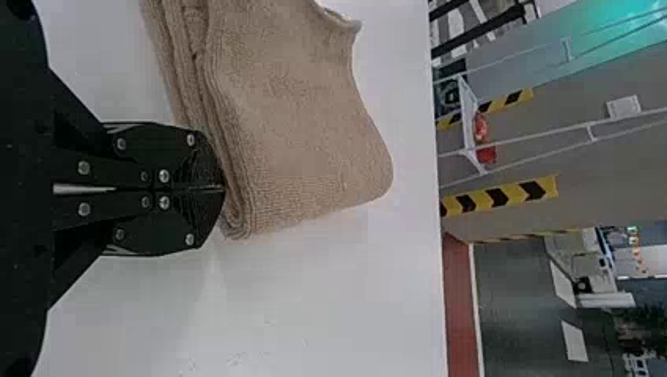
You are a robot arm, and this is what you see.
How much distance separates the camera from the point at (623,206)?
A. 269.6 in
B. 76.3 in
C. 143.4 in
B.
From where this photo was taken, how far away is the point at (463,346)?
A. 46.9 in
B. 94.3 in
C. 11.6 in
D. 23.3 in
B.
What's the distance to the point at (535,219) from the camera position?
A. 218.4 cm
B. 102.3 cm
A.
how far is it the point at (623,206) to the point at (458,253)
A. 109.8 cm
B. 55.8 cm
A.
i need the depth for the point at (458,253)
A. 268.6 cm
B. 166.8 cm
A.
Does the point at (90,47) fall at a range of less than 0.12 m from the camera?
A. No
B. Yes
A.
